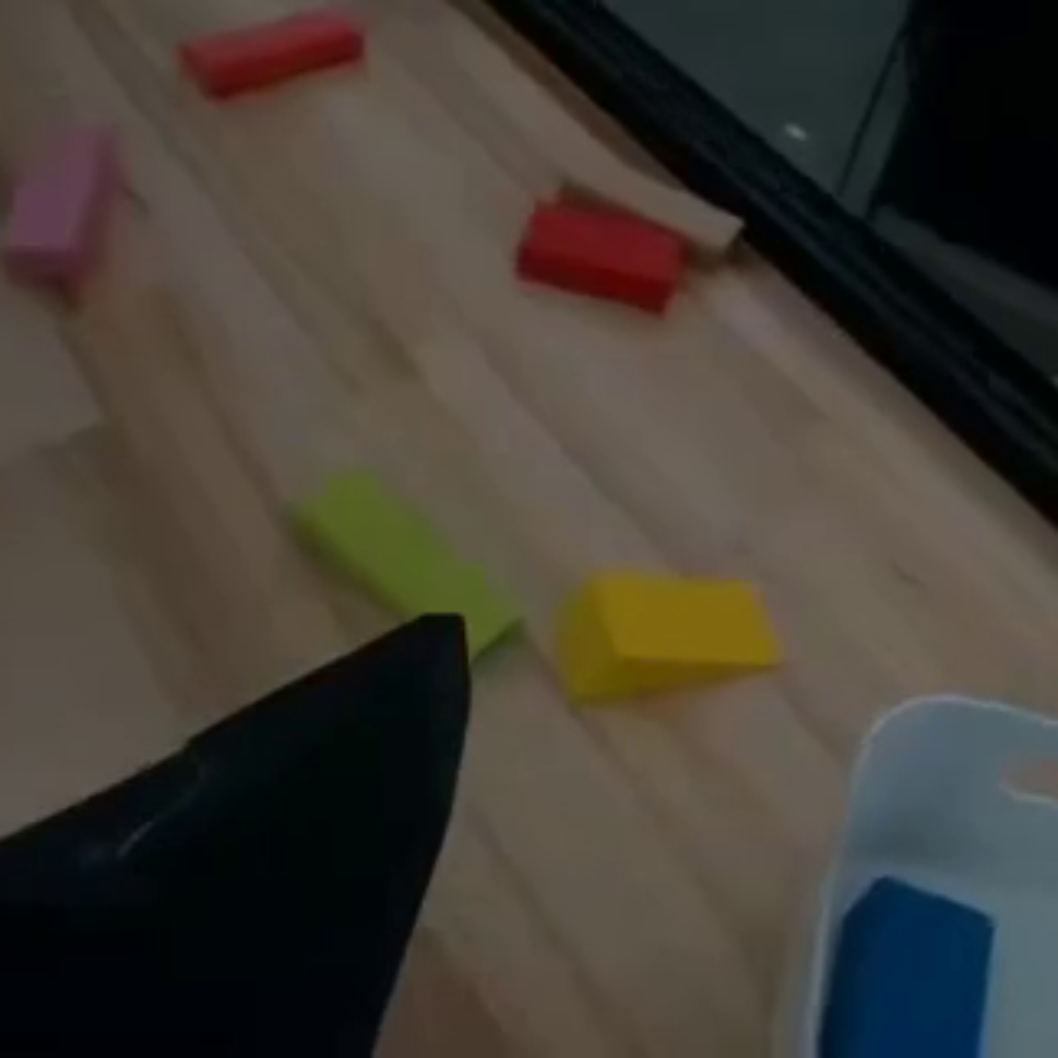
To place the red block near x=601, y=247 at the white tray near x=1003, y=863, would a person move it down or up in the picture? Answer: Down.
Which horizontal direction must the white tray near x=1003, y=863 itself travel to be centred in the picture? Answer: Left.
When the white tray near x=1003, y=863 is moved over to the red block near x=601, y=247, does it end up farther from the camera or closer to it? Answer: Farther.
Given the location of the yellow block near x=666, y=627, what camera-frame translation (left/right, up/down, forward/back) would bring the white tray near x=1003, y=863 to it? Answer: 3.6 inches left / 2.3 inches up / 1.0 inches forward.
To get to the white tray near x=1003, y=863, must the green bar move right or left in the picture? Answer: Right.
